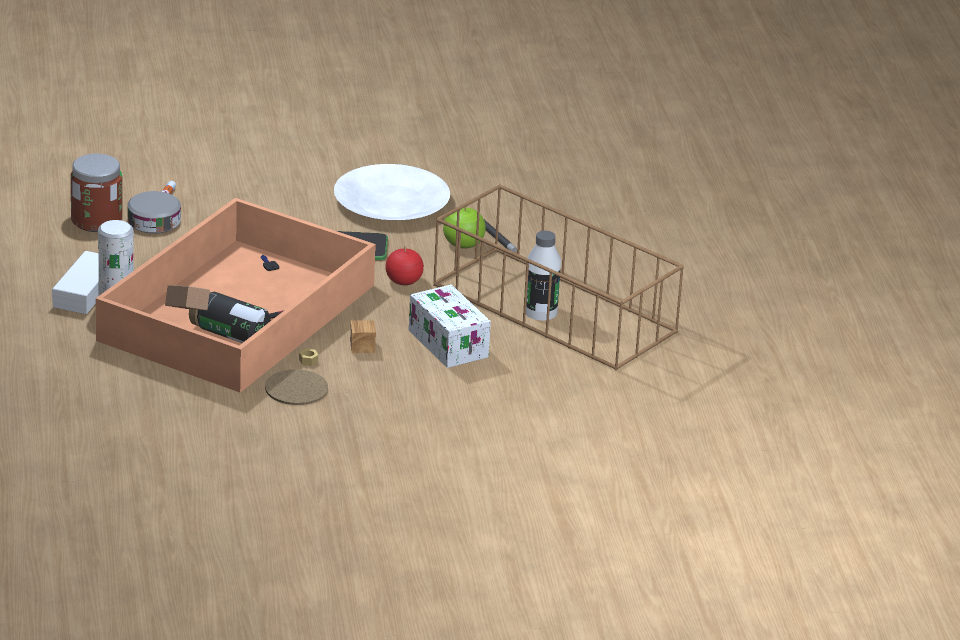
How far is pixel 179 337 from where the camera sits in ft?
16.83

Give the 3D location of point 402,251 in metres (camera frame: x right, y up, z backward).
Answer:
(-0.121, 0.107, -5.389)

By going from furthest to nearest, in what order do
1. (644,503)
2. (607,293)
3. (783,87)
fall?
(783,87) > (607,293) > (644,503)

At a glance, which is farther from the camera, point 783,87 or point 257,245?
point 783,87

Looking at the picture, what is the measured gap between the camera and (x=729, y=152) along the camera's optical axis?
19.172 ft

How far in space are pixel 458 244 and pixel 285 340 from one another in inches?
13.08

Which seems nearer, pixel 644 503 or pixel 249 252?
pixel 644 503

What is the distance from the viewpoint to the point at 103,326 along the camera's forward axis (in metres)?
5.20

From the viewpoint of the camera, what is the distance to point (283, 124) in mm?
5852

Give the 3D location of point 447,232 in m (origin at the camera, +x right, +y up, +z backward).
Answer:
(-0.052, 0.139, -5.492)

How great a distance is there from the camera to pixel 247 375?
512.0 centimetres

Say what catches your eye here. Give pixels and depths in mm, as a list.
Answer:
- jar (230, 317): 5200 mm
- coaster (296, 387): 5128 mm

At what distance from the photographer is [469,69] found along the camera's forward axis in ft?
19.89

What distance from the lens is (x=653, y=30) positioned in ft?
20.45

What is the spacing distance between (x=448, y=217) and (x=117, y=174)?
1.736 ft

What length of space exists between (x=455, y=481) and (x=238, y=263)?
68.4 centimetres

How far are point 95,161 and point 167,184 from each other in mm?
171

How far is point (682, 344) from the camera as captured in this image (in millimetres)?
5296
